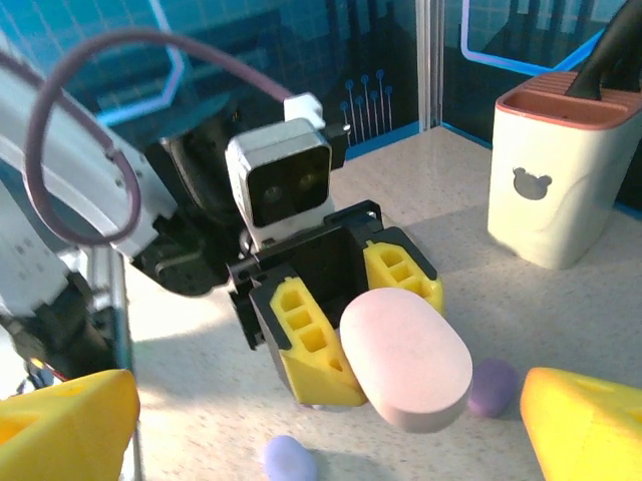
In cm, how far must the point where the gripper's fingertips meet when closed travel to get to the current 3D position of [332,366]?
7.5

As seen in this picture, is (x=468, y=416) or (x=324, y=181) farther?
(x=468, y=416)

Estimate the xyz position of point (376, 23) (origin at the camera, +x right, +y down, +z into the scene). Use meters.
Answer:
(0.106, -0.434, 0.764)

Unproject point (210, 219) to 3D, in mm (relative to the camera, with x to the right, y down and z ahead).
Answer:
(-82, -18, 287)

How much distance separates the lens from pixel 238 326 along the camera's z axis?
528mm

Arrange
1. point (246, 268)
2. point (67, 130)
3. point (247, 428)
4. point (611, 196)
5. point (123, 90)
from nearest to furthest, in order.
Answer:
1. point (246, 268)
2. point (67, 130)
3. point (247, 428)
4. point (611, 196)
5. point (123, 90)

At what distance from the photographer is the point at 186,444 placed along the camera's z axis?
414mm

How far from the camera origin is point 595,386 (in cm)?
7.9

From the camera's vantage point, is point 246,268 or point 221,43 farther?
point 221,43

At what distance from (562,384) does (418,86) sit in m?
0.898

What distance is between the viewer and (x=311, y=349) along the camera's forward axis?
0.173 meters

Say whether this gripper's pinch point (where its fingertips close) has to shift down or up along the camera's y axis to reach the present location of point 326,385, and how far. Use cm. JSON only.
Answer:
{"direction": "down", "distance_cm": 2.5}

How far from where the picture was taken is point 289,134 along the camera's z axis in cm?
17.4

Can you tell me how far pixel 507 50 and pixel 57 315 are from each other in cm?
78.6

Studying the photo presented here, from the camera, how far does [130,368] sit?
504mm

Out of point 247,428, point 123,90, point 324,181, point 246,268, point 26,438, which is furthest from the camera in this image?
point 123,90

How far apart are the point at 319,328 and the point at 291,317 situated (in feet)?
0.045

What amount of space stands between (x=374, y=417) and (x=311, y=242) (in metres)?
0.266

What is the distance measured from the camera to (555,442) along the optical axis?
8.1cm

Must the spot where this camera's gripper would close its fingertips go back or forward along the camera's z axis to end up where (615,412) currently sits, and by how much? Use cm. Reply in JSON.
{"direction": "back", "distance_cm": 2.5}

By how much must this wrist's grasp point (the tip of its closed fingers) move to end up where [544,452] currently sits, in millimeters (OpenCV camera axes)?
(47, 11, -8)

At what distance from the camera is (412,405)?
134mm

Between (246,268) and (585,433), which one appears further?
(246,268)

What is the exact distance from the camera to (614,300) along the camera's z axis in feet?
1.502

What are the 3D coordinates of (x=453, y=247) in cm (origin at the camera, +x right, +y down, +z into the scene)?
(19.2, 0.4, 57.2)

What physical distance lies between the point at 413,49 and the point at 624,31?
51.6 cm

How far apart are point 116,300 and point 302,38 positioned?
0.558m
